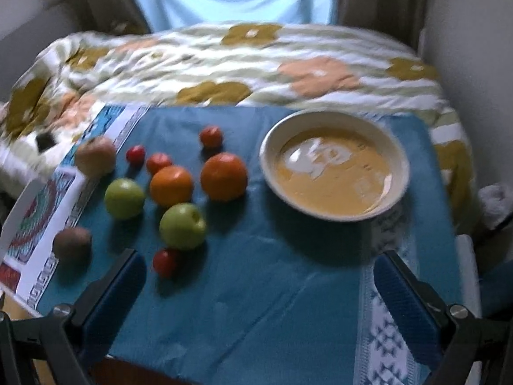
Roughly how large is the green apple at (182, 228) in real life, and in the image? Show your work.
True size ≈ 5.2 cm
Edges: (172, 206), (192, 248)
Size in the image = √((192 − 172)² + (248 − 206)²) = 47 px
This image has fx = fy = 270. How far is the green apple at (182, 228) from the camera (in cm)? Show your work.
Depth = focal length × true size / size in the image = 270 × 5.2 / 47 = 29.9 cm
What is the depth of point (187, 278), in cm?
28.0
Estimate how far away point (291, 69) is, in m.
0.918
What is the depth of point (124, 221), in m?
0.334
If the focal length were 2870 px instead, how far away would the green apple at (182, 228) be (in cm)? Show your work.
Depth = focal length × true size / size in the image = 2870 × 5.2 / 47 = 317.5 cm
